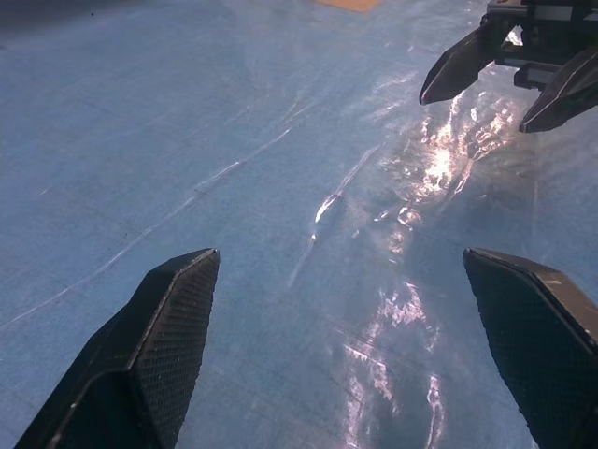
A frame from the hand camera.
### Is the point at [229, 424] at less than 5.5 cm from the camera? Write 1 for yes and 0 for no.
0

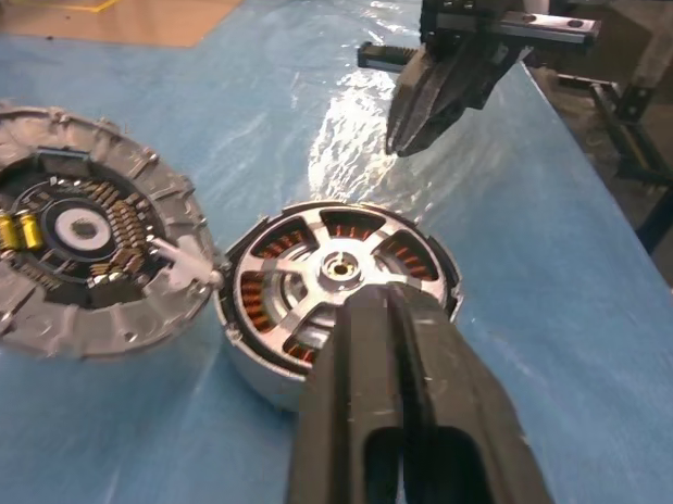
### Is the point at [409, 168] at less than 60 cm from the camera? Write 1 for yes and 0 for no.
1

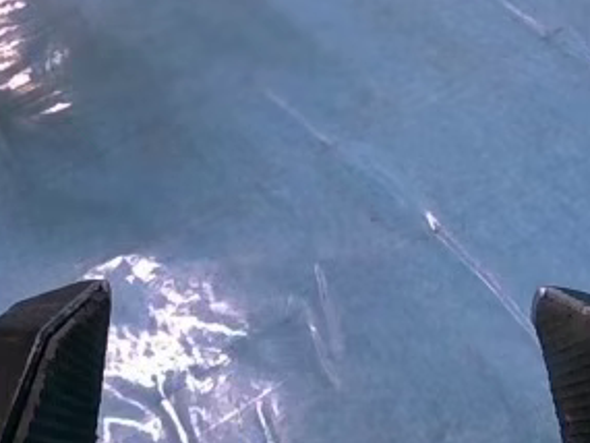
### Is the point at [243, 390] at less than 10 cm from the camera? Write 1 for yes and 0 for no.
0

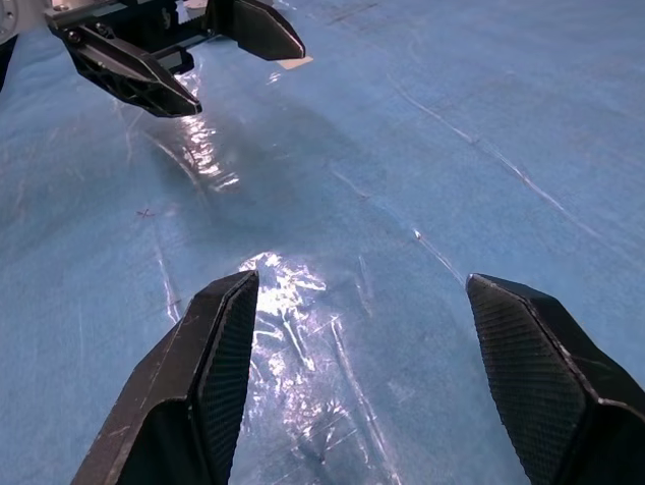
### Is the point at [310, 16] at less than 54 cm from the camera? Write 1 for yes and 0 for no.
1

